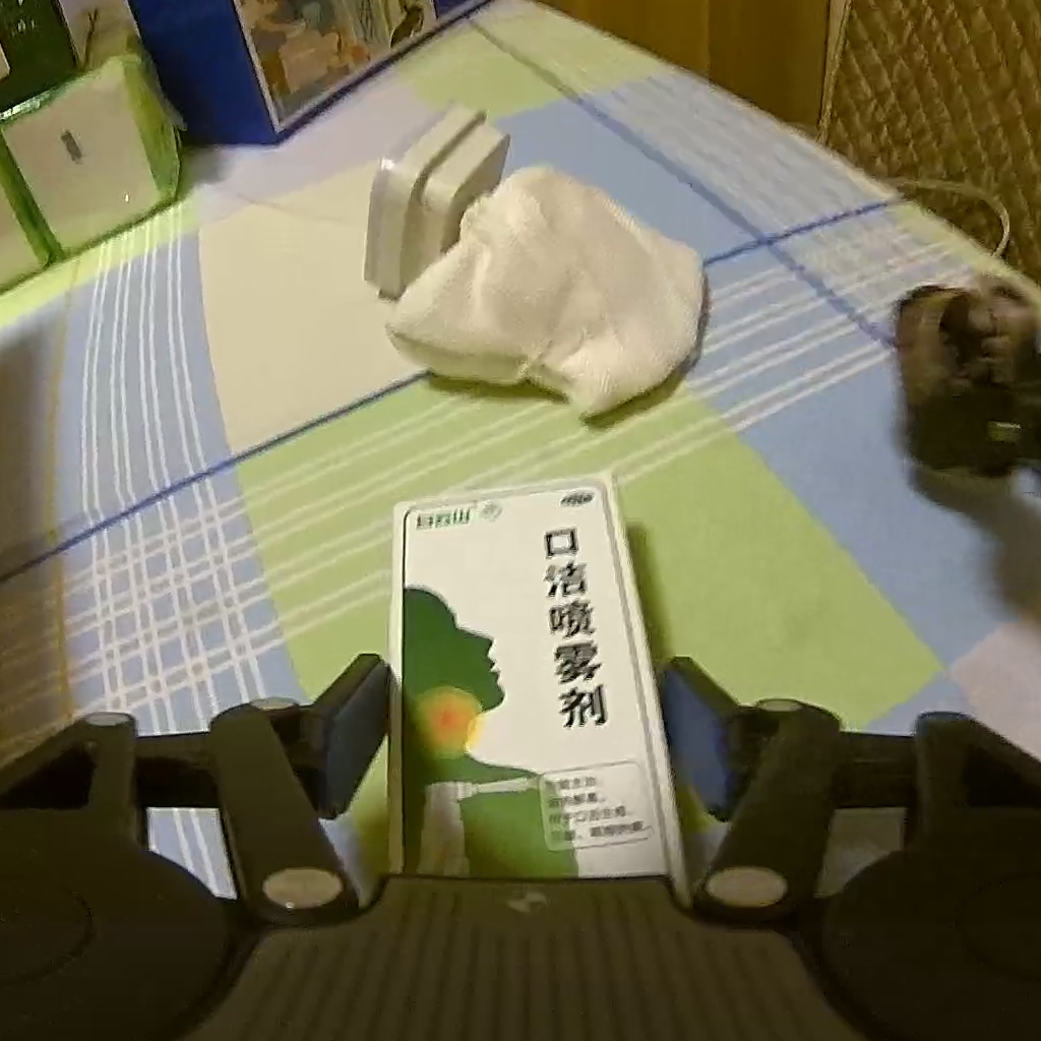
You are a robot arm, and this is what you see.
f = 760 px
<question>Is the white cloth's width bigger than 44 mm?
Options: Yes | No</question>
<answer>Yes</answer>
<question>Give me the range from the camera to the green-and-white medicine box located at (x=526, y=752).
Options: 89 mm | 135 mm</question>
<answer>135 mm</answer>
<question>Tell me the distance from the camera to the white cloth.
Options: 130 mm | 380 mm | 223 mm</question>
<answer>223 mm</answer>
